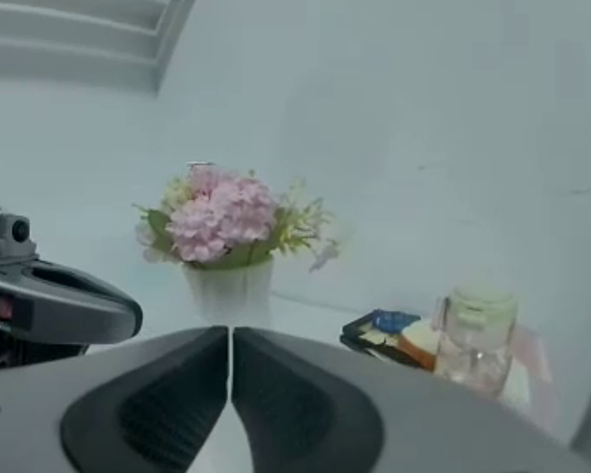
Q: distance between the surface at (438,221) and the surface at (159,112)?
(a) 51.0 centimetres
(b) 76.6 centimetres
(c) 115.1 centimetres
c
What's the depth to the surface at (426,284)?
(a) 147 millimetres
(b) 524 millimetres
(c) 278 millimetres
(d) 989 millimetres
b
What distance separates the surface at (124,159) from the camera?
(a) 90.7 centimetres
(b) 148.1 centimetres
a
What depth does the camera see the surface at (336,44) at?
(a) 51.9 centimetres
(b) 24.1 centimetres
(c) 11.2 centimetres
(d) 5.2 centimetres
a
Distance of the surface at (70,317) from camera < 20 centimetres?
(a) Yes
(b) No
a
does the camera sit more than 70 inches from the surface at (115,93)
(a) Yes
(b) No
b
